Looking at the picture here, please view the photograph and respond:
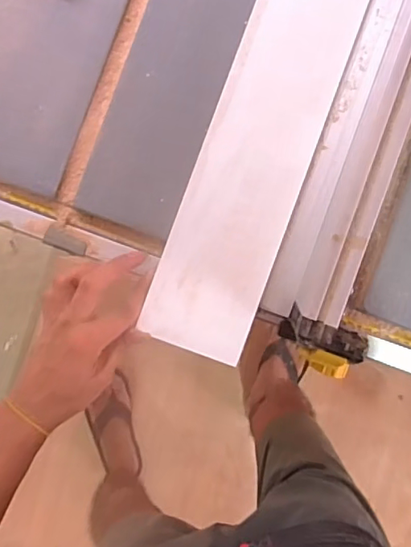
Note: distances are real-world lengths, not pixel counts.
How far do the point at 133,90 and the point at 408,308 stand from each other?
34.3 cm

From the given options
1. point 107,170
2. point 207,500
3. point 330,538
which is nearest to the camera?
point 107,170

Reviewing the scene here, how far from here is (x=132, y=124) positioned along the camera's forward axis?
50.9cm

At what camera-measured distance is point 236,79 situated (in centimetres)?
47.6

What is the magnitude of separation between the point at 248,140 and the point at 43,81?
0.685ft

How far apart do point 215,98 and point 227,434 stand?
3.204ft

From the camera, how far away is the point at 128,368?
133.5 cm

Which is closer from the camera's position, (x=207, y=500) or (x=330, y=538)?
(x=330, y=538)

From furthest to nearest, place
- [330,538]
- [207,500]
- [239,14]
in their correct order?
[207,500] > [330,538] > [239,14]

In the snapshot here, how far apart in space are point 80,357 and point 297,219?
0.23m

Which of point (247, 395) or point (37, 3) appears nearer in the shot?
point (37, 3)

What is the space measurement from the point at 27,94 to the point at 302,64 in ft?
0.88

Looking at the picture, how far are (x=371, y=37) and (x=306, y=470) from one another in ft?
1.70

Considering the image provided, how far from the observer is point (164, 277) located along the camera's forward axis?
50.6cm

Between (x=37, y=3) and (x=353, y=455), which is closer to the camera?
(x=37, y=3)

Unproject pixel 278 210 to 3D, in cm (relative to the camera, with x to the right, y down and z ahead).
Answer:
(7.0, -6.0, 48.8)

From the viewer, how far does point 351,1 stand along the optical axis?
0.45 meters

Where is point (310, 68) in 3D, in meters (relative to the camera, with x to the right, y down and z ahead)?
(0.099, -0.193, 0.467)

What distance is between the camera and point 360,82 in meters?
0.47

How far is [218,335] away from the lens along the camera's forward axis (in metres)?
0.51

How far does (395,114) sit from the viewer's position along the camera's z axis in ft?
1.36

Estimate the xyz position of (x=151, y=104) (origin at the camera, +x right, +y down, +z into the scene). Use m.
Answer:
(-0.052, -0.166, 0.502)

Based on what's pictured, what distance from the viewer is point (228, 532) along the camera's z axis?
0.72 m
